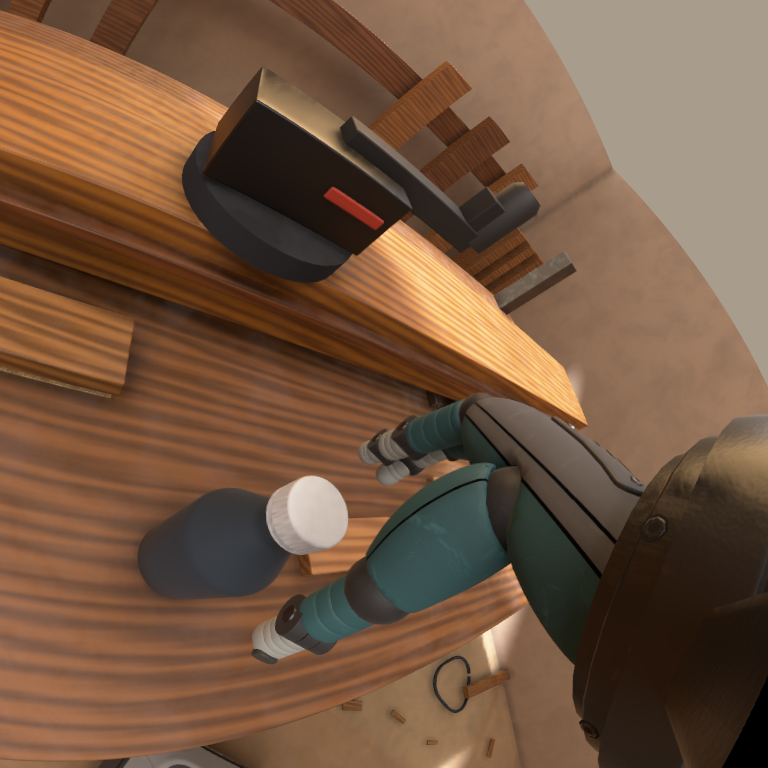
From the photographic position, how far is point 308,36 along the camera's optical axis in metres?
1.025

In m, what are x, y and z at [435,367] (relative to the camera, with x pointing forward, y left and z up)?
(0.494, -0.066, 0.021)

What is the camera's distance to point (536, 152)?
1.670 metres

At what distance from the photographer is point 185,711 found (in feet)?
0.570

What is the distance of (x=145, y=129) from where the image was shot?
9.64 inches

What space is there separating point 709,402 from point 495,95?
1.660 meters

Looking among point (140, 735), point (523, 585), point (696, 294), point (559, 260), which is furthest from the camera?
point (696, 294)

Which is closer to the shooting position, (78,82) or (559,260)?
(78,82)

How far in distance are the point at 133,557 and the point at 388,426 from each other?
0.347 meters

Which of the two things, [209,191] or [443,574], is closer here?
[443,574]

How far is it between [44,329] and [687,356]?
202.0cm

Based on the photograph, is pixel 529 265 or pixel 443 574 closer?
pixel 443 574

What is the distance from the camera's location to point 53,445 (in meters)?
0.200

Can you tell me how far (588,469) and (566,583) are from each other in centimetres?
2.2

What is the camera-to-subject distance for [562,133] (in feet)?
5.143

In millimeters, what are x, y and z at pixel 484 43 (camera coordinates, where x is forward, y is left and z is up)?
(1133, -412, 1397)

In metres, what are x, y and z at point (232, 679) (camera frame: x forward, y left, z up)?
(0.212, 0.110, -0.215)

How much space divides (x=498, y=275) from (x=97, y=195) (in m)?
1.937

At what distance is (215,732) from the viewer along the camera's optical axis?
0.177 m

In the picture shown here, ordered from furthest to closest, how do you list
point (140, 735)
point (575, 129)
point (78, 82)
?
1. point (575, 129)
2. point (78, 82)
3. point (140, 735)

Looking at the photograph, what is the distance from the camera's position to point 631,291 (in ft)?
5.392

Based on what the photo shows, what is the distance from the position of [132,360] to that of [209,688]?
0.262 m

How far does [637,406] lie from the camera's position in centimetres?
153.5
